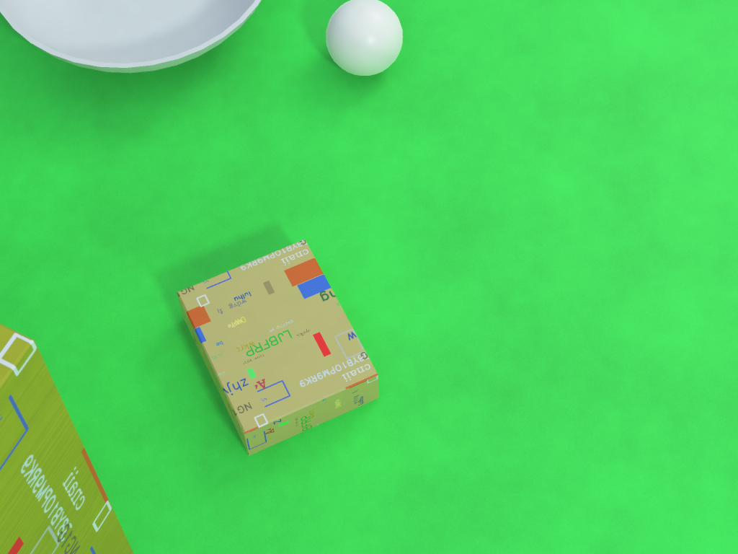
**Compared to 0.04 meters, is the box near [278, 346] wider?**
yes

**Quick one: depth of the ball near [364, 37]? Use meters. Roughly is fine. Leave out the unit.**
0.79

